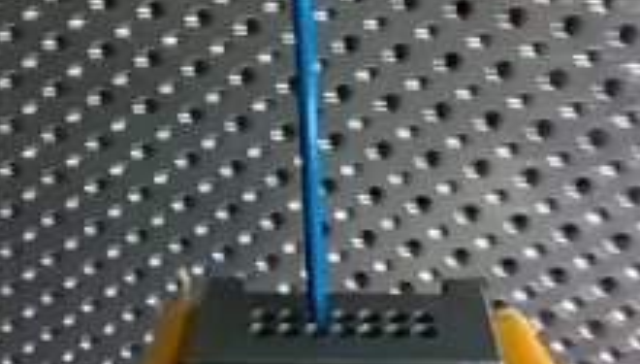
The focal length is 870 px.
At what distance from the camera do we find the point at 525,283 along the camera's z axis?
36.1cm

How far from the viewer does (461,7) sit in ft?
1.089

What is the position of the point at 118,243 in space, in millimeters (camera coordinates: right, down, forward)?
(-90, 27, 392)

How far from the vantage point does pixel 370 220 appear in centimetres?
36.4

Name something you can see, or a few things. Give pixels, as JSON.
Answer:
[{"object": "connector", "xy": [341, 360]}, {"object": "blue cable", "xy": [306, 98]}]

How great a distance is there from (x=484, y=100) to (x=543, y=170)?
3.6cm

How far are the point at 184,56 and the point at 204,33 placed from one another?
0.013m

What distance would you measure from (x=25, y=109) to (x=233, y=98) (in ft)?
0.309

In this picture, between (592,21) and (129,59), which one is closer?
(592,21)

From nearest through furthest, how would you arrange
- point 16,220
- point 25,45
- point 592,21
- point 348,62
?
point 592,21 < point 348,62 < point 25,45 < point 16,220

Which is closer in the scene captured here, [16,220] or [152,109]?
[152,109]

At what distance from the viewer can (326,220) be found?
368 mm

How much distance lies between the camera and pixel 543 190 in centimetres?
34.5

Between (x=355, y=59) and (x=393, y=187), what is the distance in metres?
0.055

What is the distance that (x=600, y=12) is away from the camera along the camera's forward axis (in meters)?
0.318

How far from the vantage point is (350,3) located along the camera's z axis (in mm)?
335

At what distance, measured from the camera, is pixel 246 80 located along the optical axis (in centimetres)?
35.8

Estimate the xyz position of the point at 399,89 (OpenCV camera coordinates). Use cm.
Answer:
(3.1, -3.6, 34.2)
